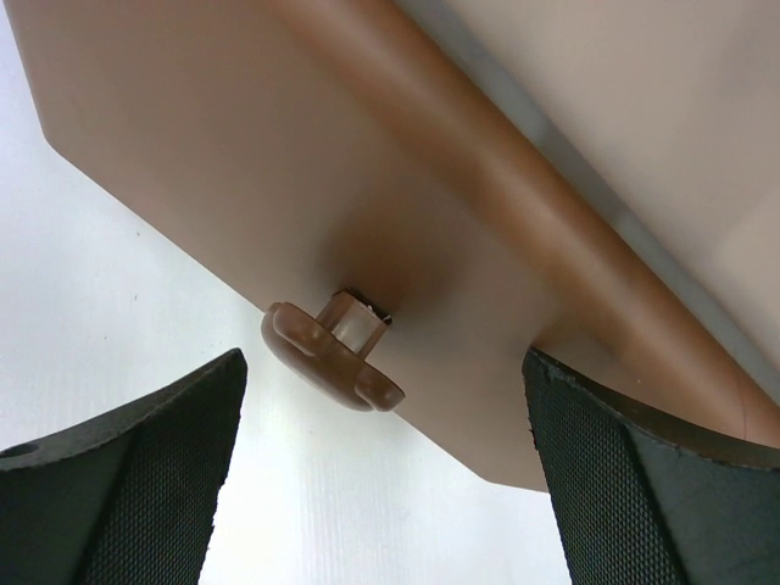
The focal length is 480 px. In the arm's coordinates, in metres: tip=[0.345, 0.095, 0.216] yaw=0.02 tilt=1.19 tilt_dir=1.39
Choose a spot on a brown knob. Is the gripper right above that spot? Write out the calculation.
Brown knob: at (332, 356)
Going straight down, the gripper lands at: (246, 399)
Offset right in the picture ~ -0.018 m (measured parallel to the ground, though from here the point appears right of the landing spot)
Offset up in the picture ~ 0.000 m
Picture right, in the arm's axes = (cos(yaw), sin(yaw)) = (cos(0.02), sin(0.02)) = (1.000, 0.020)
Picture up, in the arm's axes = (-sin(yaw), cos(yaw)) = (-0.020, 1.000)
Move = offset right * picture right + offset up * picture up = -0.018 * (1.000, 0.020) + 0.000 * (-0.020, 1.000) = (-0.018, 0.000) m
Target = tip + move = (0.345, 0.095) + (-0.018, 0.000) = (0.327, 0.095) m
Distance to move = sqrt((-0.018)**2 + 0.000**2) = 0.018 m
Lined up (within 0.02 m)? 0.018 < 0.02, so yes
